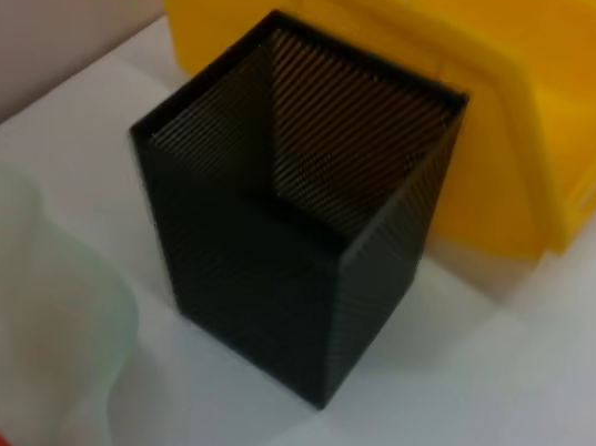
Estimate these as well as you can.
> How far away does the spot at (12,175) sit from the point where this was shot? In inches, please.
It's about 9.7 in away.
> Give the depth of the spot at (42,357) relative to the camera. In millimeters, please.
The depth is 249 mm.
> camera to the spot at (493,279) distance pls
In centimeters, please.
Approximately 29.1 cm.
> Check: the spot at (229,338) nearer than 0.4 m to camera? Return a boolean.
true
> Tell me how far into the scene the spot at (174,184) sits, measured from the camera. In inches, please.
The spot at (174,184) sits about 7.7 in away.
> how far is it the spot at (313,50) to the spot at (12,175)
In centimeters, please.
I get 11.8 cm.
